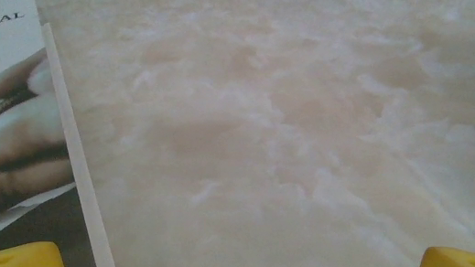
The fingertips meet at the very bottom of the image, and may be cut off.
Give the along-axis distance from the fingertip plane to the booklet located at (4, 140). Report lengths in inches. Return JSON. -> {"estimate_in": 3}
